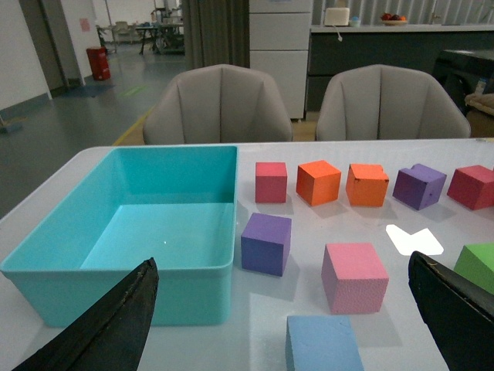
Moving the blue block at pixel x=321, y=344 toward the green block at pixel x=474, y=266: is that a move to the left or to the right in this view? Right
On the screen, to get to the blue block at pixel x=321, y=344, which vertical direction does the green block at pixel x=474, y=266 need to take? Down
